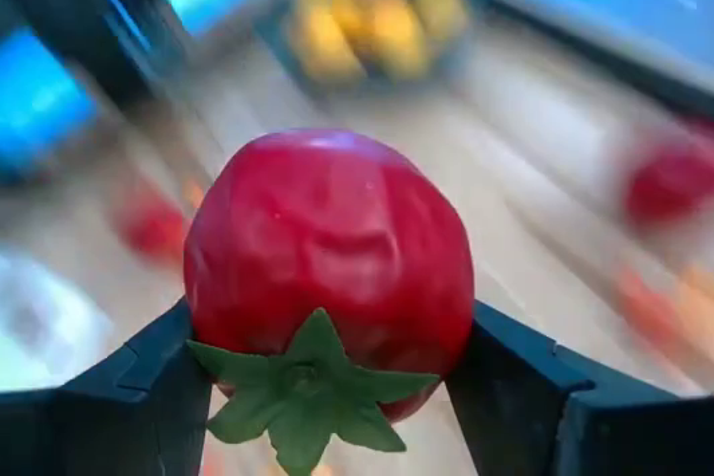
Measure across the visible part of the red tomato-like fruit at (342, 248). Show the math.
Real size ≈ 5.3 cm
Edges: (190, 229), (470, 264)
Size in the image = √((470 − 190)² + (264 − 229)²) = 282 px
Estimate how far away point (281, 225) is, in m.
0.071
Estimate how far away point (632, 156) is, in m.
0.320
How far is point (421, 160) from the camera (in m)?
0.395
